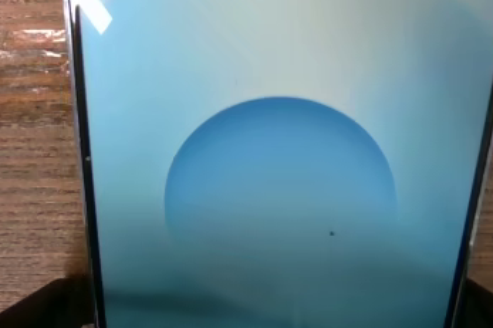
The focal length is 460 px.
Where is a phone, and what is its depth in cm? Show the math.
Pixel: (290, 51)
Endpoints: (80, 156), (488, 156)
Apparent size = 488 - 80 = 408 px
True size ≈ 7.0 cm
Distance from the camera = focal length × true size / apparent size = 460 × 7.0 / 408 = 7.9 cm
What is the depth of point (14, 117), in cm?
8.6
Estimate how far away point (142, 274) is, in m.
0.085
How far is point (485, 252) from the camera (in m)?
0.094
